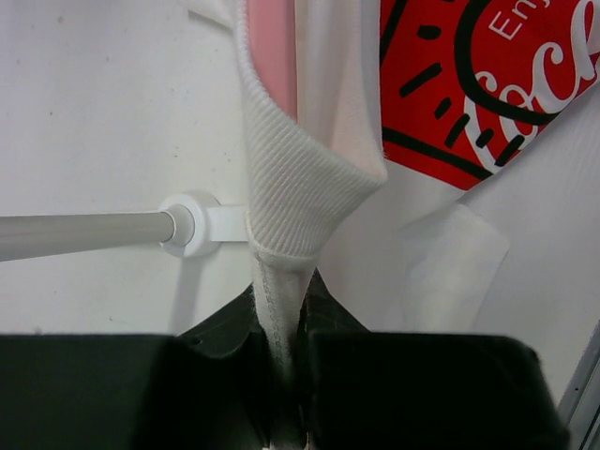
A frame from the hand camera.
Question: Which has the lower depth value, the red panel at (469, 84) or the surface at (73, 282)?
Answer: the red panel at (469, 84)

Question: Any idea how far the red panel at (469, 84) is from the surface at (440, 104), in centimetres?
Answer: approximately 1.9 centimetres

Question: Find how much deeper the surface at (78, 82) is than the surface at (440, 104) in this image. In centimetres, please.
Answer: approximately 15.3 centimetres

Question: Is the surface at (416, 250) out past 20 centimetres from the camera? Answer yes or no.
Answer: yes

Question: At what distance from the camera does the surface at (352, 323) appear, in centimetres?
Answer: approximately 8.4 centimetres

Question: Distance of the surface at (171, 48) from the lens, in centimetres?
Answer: approximately 32.7 centimetres

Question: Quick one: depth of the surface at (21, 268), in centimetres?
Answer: approximately 44.8 centimetres

